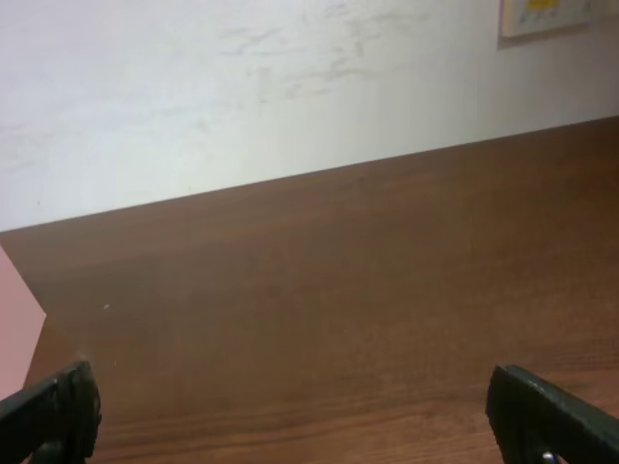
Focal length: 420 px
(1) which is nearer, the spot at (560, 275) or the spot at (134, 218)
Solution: The spot at (560, 275)
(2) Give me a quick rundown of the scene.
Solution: A mostly bare brown wooden surface sits against a scuffed white wall. Dark gripper tips poke in at the two lower corners, a pale pinkish item is cut off at the left edge, and part of a whitish fitting with a yellow patch shows at the top right.
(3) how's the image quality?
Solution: Slightly soft, but clear enough
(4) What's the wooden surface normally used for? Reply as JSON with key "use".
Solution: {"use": "supporting objects placed on it"}
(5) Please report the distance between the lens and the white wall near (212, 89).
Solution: 55.0 centimeters
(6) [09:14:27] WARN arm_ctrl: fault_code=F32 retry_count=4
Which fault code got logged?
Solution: The logged fault code is F32.
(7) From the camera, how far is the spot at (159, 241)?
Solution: 51.1 centimeters
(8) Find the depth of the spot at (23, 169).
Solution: 57.7 centimeters
